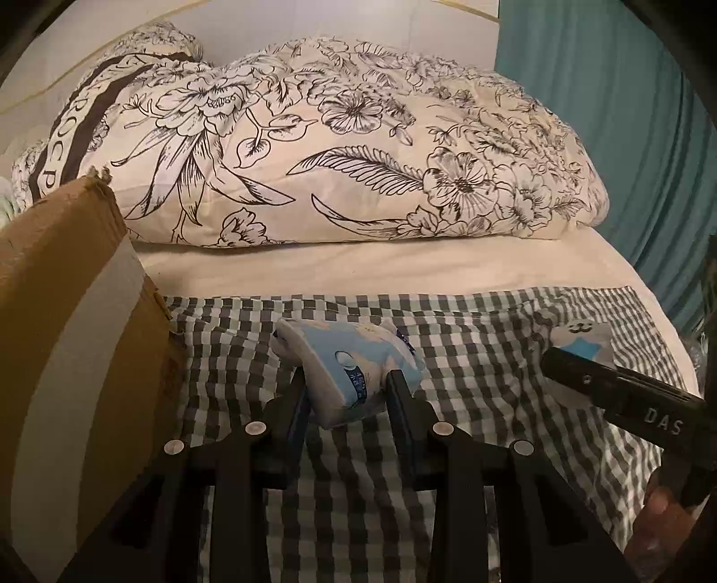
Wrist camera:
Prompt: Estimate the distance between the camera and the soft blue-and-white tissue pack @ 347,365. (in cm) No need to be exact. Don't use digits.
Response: eleven centimetres

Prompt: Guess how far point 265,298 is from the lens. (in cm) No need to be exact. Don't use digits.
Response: twenty-four centimetres

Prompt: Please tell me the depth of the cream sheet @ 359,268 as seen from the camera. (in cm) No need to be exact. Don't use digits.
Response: twenty-seven centimetres

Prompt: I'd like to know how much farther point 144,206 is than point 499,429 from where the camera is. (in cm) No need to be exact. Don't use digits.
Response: five centimetres

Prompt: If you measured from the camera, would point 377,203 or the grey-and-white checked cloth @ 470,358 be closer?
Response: the grey-and-white checked cloth @ 470,358

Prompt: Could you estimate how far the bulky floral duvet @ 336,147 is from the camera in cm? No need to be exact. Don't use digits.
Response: twenty-three centimetres

